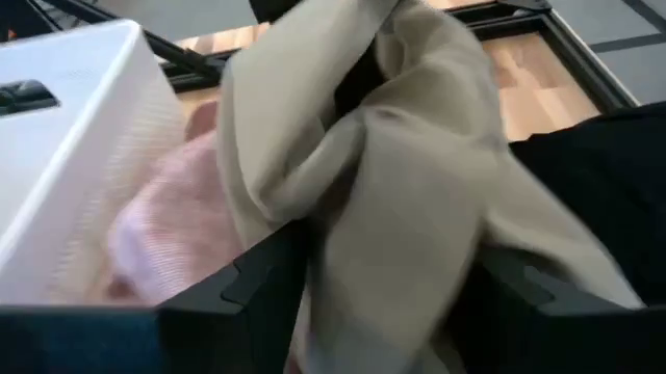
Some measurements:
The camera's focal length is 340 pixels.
Query: Which one is closer up, the surface at (373,166) or the surface at (59,80)? Answer in JSON.
Result: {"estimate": "surface at (373,166)"}
Query: Which one is closer up, the surface at (493,191) or the surface at (108,111)? Answer in JSON.
Result: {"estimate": "surface at (493,191)"}
Query: Which one is closer up, the surface at (338,342) or the surface at (507,67)? Answer in JSON.
Result: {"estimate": "surface at (338,342)"}
Query: From the camera, how far is the surface at (102,70)? Report lengths in cm. Answer in JSON.
Result: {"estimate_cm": 24.5}
